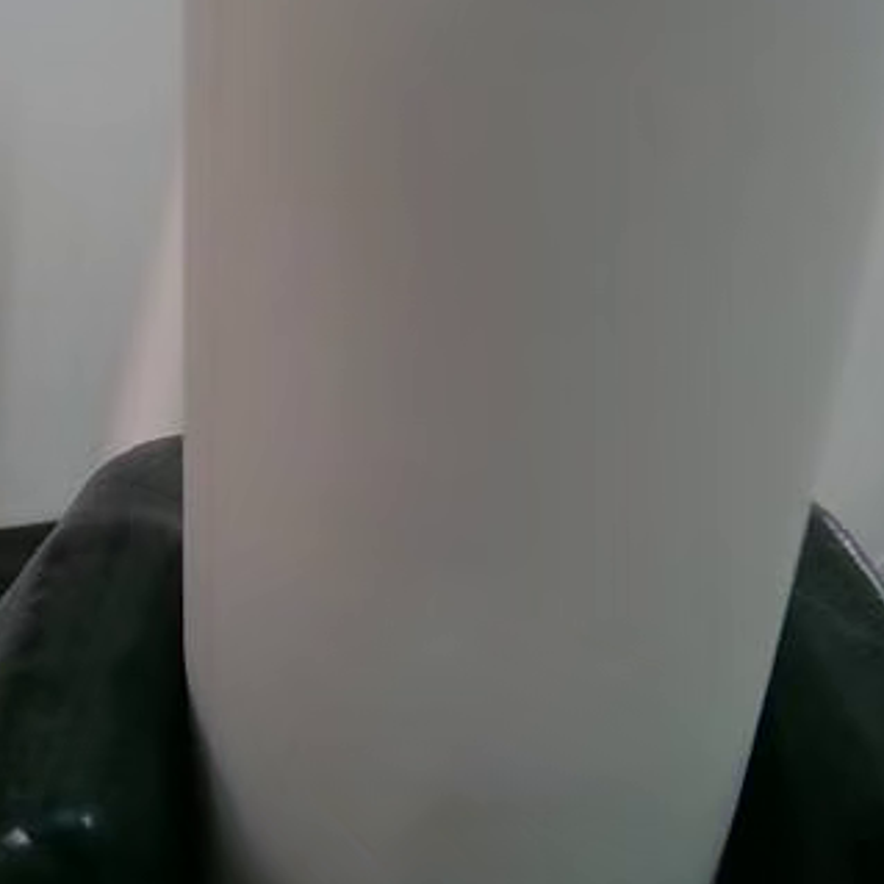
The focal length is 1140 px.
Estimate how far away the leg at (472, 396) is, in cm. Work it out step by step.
Physical size ≈ 3.2 cm
Opposite edges: (187, 396), (827, 396)
Size in pixels = 827 − 187 = 640 px
Depth = focal length × physical size ÷ size in pixels = 1140 × 3.2 ÷ 640 = 5.7 cm
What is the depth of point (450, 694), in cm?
5.5
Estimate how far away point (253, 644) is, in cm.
5.8
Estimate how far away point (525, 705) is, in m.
0.055
